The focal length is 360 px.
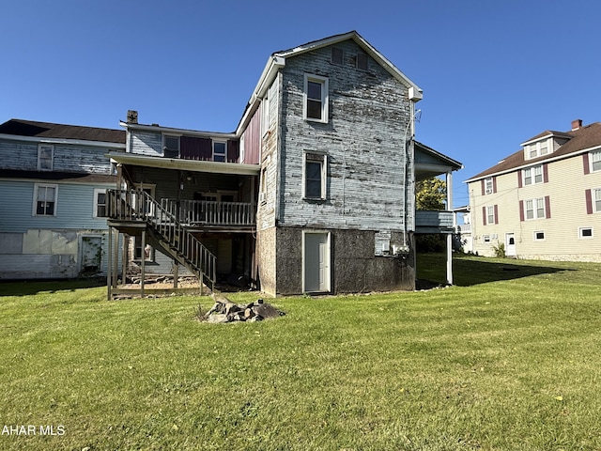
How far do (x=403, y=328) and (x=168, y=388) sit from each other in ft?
15.3

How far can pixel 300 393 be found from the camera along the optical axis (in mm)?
4051

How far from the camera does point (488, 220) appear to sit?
30.2m

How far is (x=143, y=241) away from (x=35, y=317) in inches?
144

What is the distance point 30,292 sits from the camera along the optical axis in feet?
42.7

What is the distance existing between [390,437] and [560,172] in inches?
1075

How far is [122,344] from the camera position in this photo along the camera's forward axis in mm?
5984

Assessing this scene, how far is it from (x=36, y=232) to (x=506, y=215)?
31467mm

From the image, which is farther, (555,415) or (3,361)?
(3,361)

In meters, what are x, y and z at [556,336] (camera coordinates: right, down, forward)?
(4.71, 2.05, 6.54)

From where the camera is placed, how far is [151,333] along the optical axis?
6719 mm

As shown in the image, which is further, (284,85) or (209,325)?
(284,85)

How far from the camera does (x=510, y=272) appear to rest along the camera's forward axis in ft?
57.1

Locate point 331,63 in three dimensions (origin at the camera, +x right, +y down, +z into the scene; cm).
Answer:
(112, -575, 1262)

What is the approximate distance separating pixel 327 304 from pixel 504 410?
20.5 feet

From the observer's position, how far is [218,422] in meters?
3.40

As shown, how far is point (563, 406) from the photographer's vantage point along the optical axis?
3.77 meters

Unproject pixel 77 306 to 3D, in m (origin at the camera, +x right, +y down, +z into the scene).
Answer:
(-6.21, 2.26, 9.91)

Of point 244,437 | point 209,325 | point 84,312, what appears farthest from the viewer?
point 84,312

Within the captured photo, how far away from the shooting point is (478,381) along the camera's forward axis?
441 centimetres

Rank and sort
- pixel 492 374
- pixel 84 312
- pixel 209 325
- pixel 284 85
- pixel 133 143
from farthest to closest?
pixel 133 143, pixel 284 85, pixel 84 312, pixel 209 325, pixel 492 374

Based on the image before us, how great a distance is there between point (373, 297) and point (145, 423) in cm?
885
